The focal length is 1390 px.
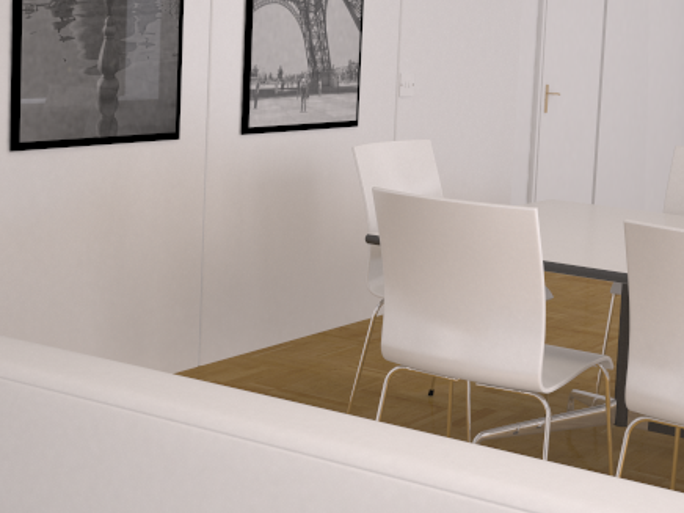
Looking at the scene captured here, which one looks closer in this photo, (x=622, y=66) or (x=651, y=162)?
(x=622, y=66)

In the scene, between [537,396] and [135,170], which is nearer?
[537,396]

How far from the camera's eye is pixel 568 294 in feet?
23.1

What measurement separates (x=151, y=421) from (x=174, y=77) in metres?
3.32

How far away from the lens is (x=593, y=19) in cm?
815

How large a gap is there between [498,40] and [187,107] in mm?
2339

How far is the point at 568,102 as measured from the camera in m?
8.01

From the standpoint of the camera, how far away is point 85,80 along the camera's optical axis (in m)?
4.66

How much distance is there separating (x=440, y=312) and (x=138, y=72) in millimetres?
1795

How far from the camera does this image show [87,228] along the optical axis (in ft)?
15.7

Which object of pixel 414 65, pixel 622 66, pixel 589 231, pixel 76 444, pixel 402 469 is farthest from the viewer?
pixel 622 66

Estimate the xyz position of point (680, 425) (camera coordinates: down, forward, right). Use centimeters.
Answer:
(40, 330, 80)

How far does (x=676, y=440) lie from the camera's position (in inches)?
145

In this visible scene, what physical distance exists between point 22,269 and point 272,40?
1.44 m

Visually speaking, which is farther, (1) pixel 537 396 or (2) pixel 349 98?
(2) pixel 349 98

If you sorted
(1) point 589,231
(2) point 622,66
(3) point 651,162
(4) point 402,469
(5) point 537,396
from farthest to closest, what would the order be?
(3) point 651,162 > (2) point 622,66 > (1) point 589,231 > (5) point 537,396 > (4) point 402,469

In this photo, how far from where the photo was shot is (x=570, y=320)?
253 inches

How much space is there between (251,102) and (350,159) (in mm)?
762

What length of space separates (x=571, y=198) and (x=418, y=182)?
3566mm

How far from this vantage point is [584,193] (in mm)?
8347

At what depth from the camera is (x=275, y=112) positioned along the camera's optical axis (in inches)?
217

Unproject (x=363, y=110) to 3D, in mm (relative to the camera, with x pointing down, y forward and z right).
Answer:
(-637, 6048, 93)

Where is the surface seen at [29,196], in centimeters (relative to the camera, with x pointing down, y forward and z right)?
(-20, 456, -101)
